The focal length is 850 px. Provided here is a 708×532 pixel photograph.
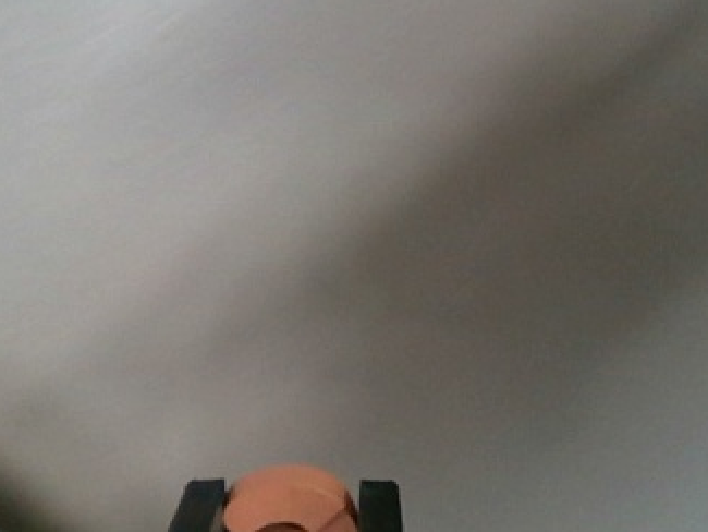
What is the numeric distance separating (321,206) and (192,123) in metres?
0.04

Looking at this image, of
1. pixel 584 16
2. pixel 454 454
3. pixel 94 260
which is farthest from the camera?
pixel 454 454

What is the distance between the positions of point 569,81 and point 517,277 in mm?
56

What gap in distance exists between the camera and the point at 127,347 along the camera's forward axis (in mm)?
244

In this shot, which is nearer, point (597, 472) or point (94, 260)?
point (94, 260)

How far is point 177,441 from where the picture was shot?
10.05 inches

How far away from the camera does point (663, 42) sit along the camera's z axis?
21.7cm

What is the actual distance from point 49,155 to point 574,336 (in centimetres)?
15.5

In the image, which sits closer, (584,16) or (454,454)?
(584,16)

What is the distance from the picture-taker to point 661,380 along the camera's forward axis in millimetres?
251

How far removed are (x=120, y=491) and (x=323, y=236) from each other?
0.10 meters

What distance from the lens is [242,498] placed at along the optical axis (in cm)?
15.2

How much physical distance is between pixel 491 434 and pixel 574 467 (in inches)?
1.11

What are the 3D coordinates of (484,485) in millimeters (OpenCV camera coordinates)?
(40, 66, 262)

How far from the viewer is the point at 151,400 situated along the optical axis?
0.821 feet

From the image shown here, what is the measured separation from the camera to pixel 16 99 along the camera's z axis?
21.8cm

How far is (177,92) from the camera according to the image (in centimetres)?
21.9

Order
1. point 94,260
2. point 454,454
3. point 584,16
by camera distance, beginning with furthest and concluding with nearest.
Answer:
point 454,454
point 94,260
point 584,16

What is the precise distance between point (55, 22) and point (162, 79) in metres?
0.03

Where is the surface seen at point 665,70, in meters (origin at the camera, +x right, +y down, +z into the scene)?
(0.082, -0.051, 0.219)

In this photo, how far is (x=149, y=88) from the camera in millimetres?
218

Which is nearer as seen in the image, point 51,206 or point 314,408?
point 51,206

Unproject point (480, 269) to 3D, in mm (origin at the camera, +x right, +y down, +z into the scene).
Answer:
(35, 1, 238)
